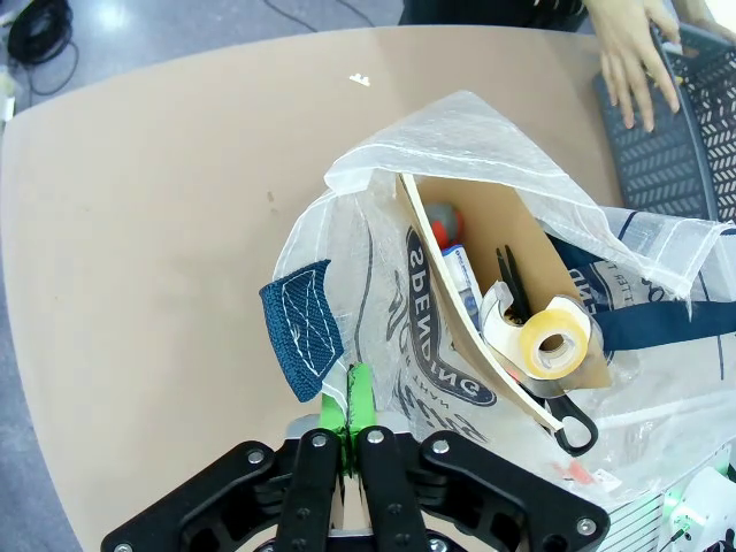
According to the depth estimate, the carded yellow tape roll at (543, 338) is 0.241 metres from the camera.
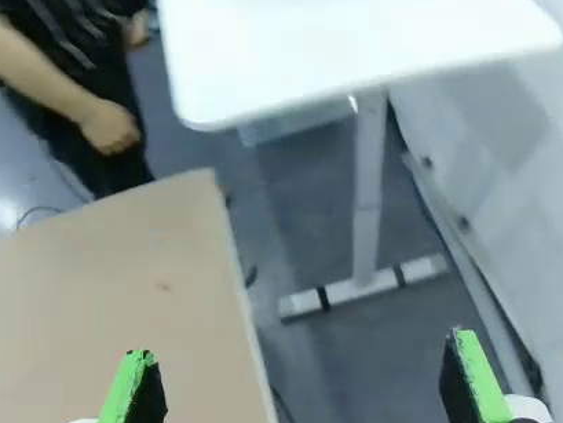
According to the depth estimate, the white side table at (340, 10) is 0.753 metres from the camera.
